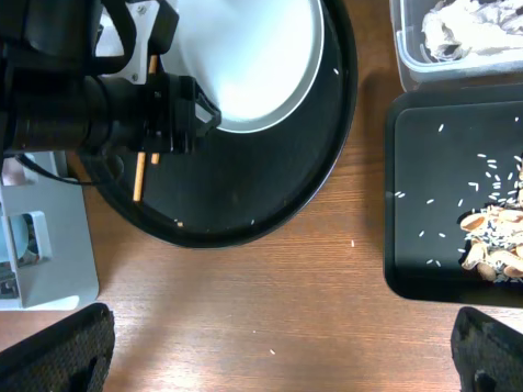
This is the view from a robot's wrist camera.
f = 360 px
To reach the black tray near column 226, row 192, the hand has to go left.
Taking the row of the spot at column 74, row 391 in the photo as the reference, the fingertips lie above it.
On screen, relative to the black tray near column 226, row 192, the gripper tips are lower.
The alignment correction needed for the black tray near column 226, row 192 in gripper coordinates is 2.6 inches to the left and 4.0 inches down.
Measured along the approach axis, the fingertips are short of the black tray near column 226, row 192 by 12.1 inches.
